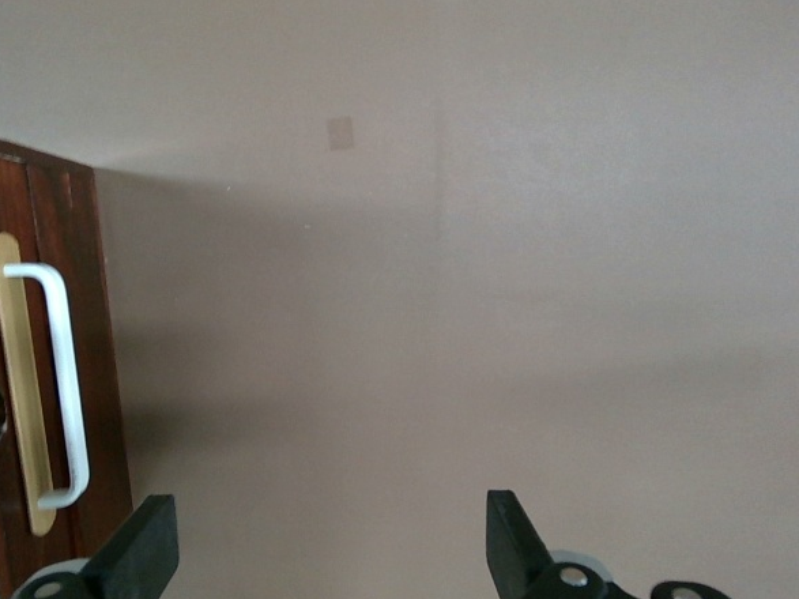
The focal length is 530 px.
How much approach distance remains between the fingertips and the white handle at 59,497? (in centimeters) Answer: approximately 18.9 cm
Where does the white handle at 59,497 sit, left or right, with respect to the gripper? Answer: left
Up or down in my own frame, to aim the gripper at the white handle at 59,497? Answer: down
